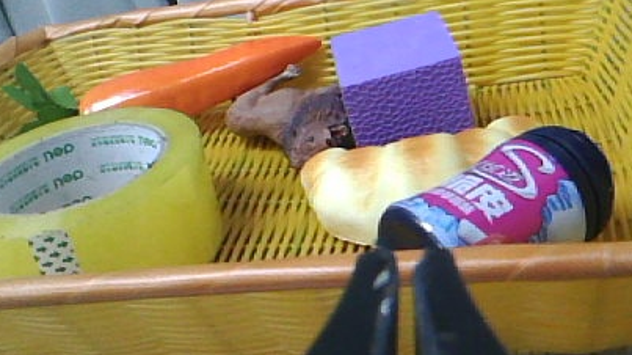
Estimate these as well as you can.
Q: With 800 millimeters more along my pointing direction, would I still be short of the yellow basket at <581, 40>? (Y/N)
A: N.
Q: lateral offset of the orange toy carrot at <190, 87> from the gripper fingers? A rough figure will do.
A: 115 millimeters left.
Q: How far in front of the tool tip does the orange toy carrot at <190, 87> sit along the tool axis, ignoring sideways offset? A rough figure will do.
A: 322 millimeters.
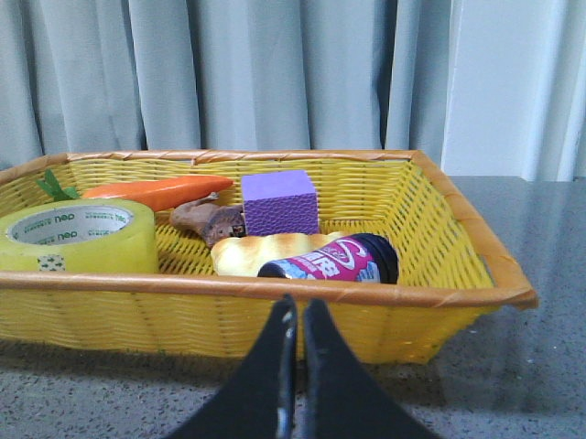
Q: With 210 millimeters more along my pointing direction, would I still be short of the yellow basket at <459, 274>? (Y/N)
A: N.
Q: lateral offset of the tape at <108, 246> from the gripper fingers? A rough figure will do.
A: 119 millimeters left.
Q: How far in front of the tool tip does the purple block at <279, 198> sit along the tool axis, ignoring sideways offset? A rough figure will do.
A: 235 millimeters.
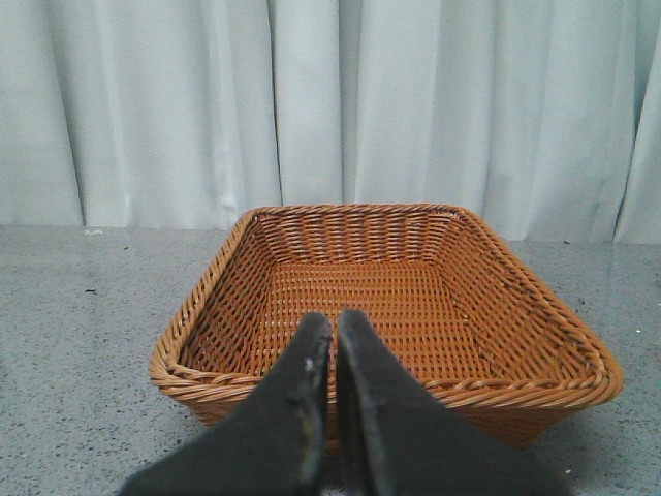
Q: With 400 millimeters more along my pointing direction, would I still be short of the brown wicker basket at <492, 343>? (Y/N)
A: N.
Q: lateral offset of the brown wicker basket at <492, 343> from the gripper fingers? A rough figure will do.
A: 118 millimeters right.
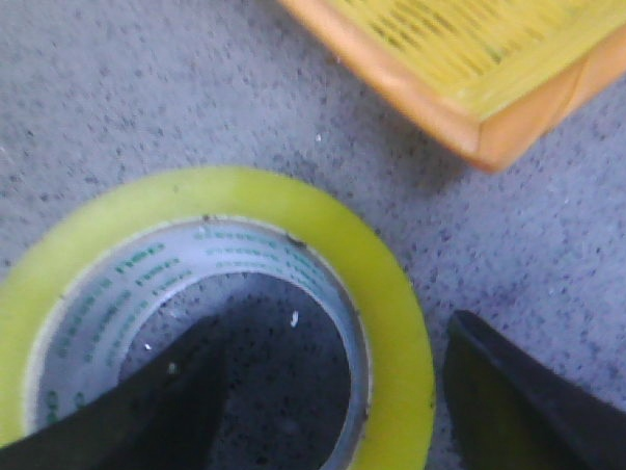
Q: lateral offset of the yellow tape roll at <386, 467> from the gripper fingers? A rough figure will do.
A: 12 millimeters right.
